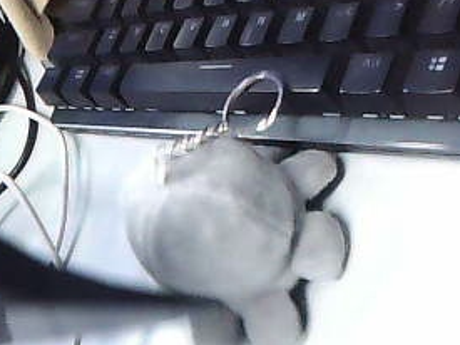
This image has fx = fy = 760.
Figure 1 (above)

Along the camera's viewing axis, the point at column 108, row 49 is 34.2 cm out.
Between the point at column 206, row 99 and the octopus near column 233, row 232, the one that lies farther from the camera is the point at column 206, row 99.
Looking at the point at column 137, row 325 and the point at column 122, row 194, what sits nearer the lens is the point at column 137, row 325.
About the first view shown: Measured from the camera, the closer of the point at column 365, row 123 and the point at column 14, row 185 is the point at column 365, row 123.
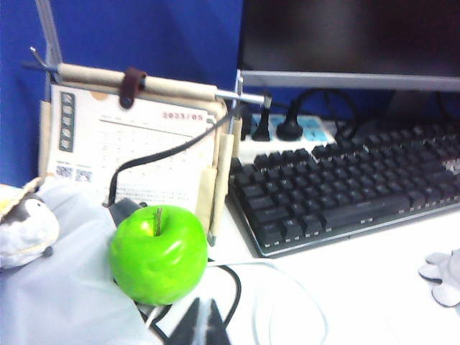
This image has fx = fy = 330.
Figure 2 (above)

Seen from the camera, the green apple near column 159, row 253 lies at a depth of 24.5 cm.
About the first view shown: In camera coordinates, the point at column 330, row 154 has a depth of 27.6 cm.
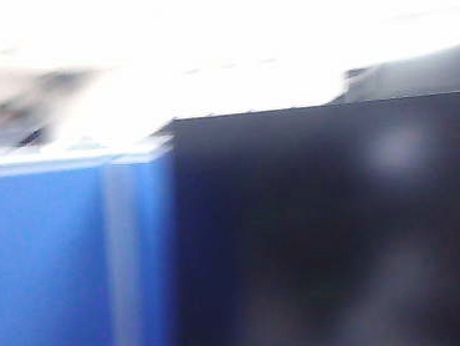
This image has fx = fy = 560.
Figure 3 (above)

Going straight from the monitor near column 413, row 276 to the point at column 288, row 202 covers 14.2 cm.
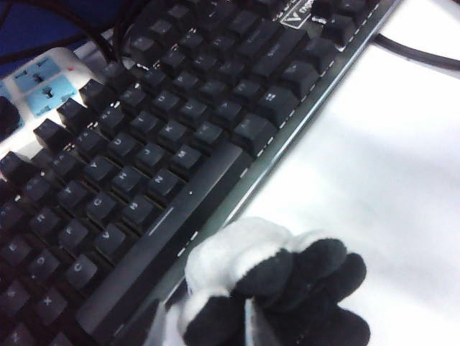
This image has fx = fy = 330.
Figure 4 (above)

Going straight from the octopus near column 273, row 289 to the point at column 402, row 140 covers 14.3 cm.
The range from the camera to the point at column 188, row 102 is 19.9 cm.
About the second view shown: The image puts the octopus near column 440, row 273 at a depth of 34.9 cm.
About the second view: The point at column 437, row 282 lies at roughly 34.2 cm from the camera.
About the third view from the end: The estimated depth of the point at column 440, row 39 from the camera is 37.2 cm.
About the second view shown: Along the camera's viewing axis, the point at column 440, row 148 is 46.5 cm out.
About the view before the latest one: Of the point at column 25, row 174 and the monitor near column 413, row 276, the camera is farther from the point at column 25, row 174.
